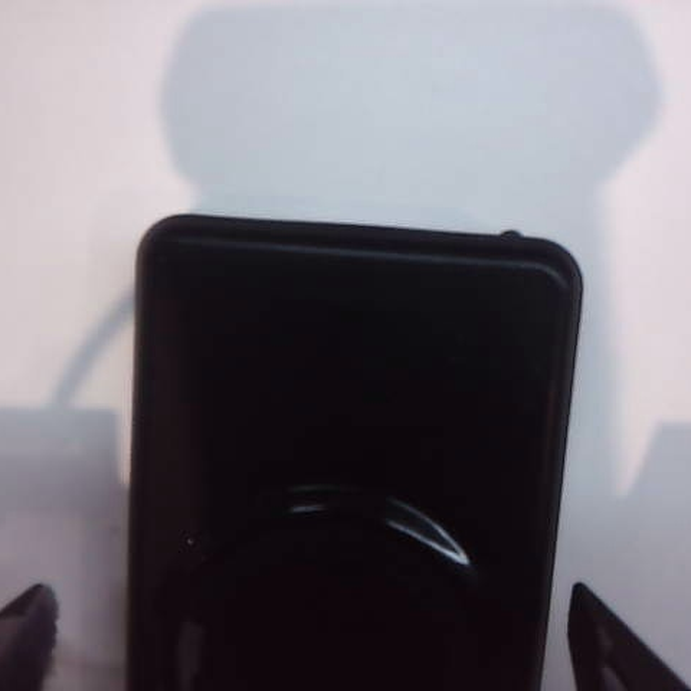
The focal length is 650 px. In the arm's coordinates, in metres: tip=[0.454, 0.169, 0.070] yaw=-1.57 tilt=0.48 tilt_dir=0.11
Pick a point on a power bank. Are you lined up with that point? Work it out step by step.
Power bank: pixel (356, 461)
Where the gripper would land: (309, 598)
Error right in the picture ≈ 0.006 m
Error up in the picture ≈ 0.019 m
Picture right, in the arm's axes = (cos(yaw), sin(yaw)) = (cos(-1.57), sin(-1.57)) = (0.001, -1.000)
Picture up, in the arm's axes = (-sin(yaw), cos(yaw)) = (1.000, 0.001)
Move = error right × picture right + error up × picture up = 0.006 × (0.001, -1.000) + 0.019 × (1.000, 0.001) = (0.019, -0.006) m
Goal = tip + move = (0.454, 0.169) + (0.019, -0.006) = (0.473, 0.163) m
Length of the move = √(0.019² + (-0.006)²) = 0.01992 m
Lined up (within 0.02 m)? 0.01992 < 0.02, so yes
